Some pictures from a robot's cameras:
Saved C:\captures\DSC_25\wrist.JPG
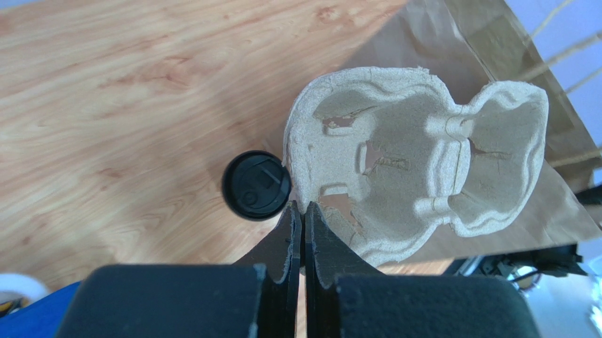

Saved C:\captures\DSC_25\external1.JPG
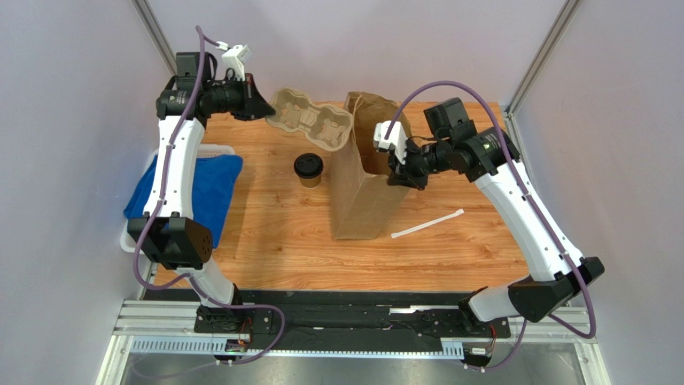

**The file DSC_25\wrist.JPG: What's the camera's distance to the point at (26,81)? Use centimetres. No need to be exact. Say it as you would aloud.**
Thirty-eight centimetres.

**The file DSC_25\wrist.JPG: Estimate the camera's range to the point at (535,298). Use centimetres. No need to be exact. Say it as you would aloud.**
Seventy centimetres.

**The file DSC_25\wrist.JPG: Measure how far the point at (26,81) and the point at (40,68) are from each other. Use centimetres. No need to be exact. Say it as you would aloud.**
Two centimetres.

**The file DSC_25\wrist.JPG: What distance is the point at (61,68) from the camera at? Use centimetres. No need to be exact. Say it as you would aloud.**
Thirty-nine centimetres.

